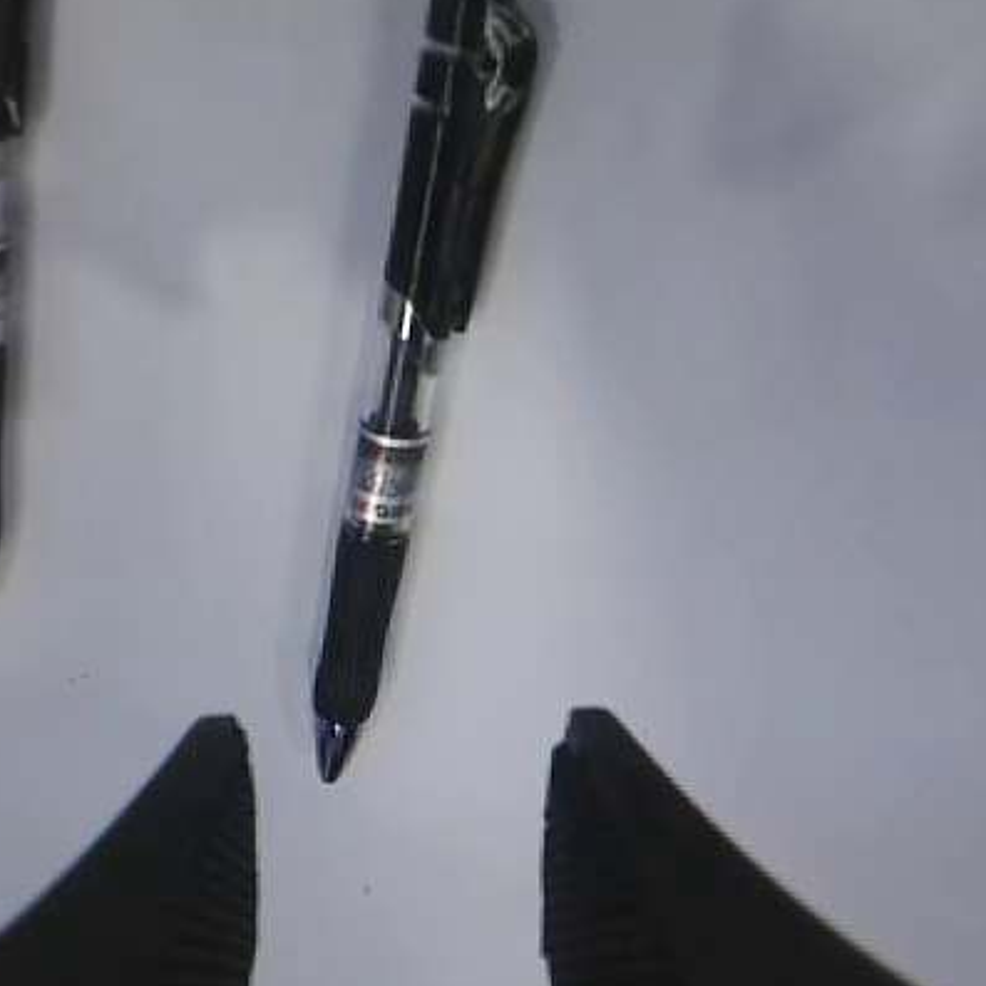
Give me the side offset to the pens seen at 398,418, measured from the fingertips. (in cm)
right by 0.3 centimetres
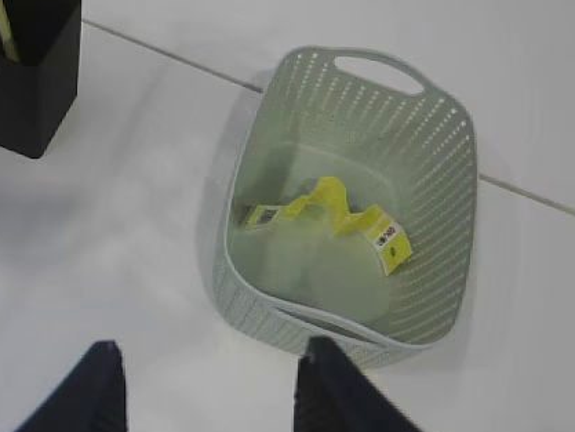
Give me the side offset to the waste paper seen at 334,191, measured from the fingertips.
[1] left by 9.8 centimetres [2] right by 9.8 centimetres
2
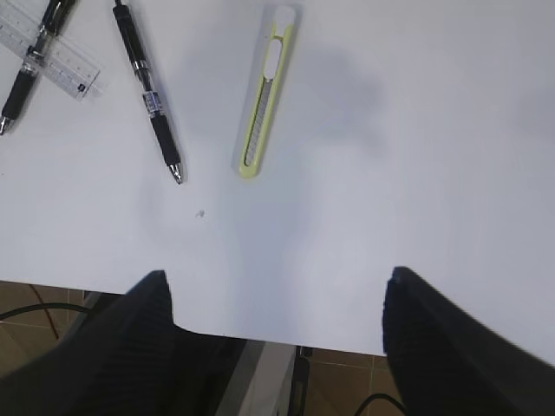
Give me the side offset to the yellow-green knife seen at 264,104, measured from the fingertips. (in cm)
left by 0.4 centimetres
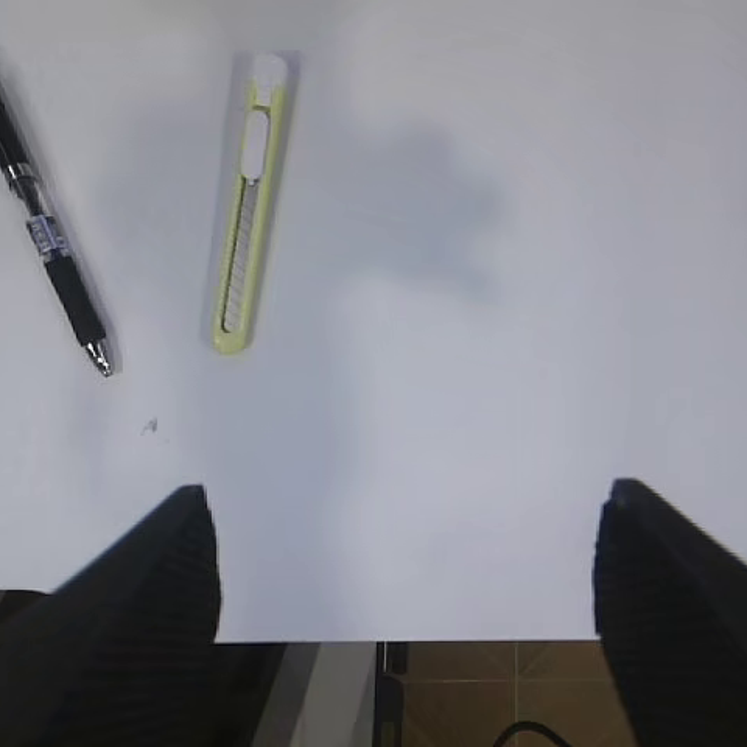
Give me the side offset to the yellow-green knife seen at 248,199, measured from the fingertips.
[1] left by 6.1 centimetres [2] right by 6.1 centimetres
1
